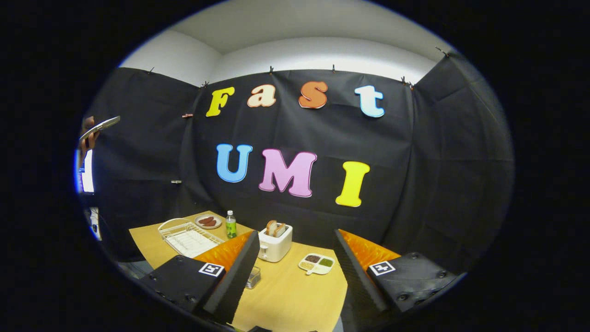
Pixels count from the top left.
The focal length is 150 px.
Q1. camera to the divided sauce dish at pixel (316, 263) longer than camera to the spot at pixel (276, 91)? Yes or no?
A1. no

Q2. Which is the closer of the two, the spot at pixel (211, 101) or the white toaster at pixel (275, 245)?
A2. the white toaster at pixel (275, 245)

Q3. Which is farther out, the spot at pixel (339, 207) or the green bottle at pixel (230, 224)?
A3. the spot at pixel (339, 207)

